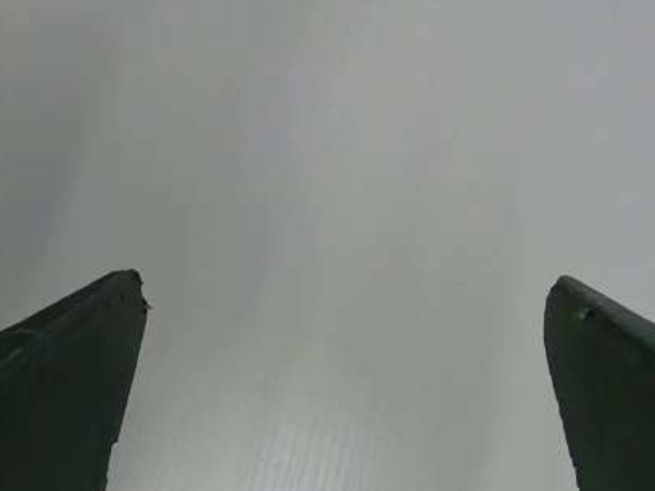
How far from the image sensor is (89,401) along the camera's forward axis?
0.397ft

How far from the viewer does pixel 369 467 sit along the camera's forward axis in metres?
0.338

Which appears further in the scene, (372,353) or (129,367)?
(372,353)

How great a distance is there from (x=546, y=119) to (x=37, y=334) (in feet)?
1.191

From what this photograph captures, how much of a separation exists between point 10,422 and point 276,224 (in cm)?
24.3

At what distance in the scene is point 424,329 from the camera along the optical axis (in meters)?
0.359

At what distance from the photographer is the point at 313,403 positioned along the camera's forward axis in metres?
0.330

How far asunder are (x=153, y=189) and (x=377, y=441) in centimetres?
16.0

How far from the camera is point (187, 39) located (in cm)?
32.8

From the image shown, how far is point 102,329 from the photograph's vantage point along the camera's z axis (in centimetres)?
12.7

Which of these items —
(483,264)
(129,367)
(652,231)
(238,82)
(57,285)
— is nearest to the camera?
(129,367)

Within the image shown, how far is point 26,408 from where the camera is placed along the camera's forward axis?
98mm

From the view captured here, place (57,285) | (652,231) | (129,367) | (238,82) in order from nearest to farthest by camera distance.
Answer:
(129,367), (57,285), (238,82), (652,231)

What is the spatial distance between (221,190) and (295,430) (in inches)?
4.56

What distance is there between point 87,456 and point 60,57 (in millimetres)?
231

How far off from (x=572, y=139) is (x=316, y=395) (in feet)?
0.733

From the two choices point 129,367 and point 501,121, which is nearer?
point 129,367

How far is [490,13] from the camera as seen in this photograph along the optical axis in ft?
1.334

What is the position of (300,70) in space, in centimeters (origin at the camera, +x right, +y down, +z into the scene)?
(-1.4, -8.9, 35.0)

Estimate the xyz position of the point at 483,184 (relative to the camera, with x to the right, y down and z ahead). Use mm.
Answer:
(87, -34, 387)

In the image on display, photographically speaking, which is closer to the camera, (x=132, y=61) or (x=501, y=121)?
(x=132, y=61)

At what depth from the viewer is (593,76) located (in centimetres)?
43.4

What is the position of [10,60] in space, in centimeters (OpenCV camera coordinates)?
(-13.6, -8.0, 29.5)
